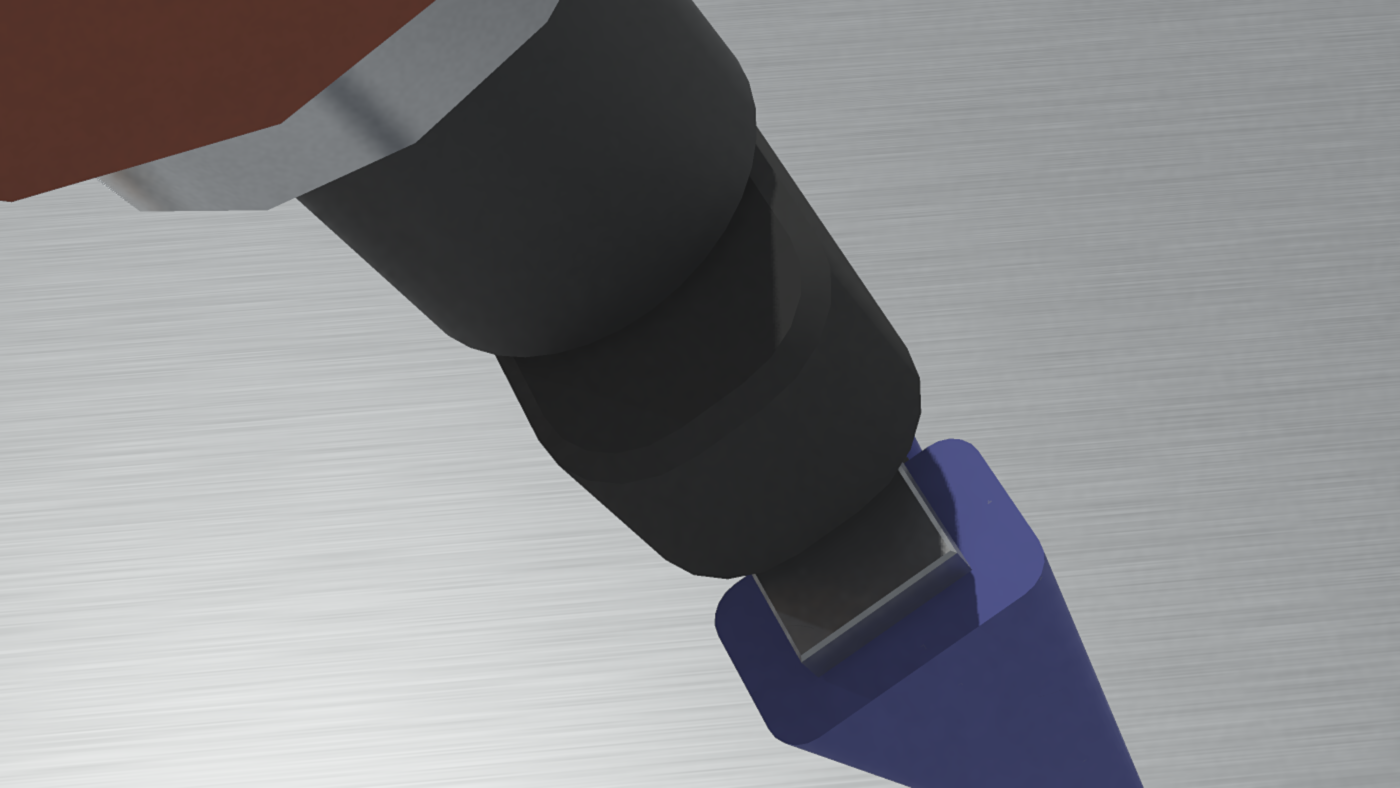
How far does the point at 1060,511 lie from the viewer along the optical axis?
33.39 inches

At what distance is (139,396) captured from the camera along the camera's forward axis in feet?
3.008

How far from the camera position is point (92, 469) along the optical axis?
2.887 ft

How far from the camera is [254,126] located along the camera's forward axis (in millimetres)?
186

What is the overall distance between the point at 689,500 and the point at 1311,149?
2.741 feet

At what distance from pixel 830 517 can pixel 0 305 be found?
2.470 feet

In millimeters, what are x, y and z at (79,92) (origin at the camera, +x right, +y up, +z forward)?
(-46, 23, 177)

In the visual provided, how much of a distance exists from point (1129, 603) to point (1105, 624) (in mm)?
14

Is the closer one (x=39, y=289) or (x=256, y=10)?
(x=256, y=10)

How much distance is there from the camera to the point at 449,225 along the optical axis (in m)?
0.252

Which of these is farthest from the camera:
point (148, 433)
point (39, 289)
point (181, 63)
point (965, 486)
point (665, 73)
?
point (39, 289)

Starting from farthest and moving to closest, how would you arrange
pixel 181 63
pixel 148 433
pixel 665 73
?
1. pixel 148 433
2. pixel 665 73
3. pixel 181 63

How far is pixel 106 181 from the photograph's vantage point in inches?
9.11

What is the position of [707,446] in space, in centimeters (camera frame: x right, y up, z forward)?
(0.1, -0.6, 26.5)

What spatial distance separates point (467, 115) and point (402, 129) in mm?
20

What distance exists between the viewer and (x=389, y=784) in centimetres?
74.4

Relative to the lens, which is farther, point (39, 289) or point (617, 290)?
point (39, 289)

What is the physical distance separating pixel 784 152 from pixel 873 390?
0.790 m

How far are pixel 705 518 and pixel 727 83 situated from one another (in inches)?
1.98

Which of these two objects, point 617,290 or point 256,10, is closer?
point 256,10

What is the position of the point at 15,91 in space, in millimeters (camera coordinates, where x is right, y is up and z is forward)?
(-50, 22, 174)

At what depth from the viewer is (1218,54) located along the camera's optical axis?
44.31 inches

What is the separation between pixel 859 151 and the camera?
3.472ft
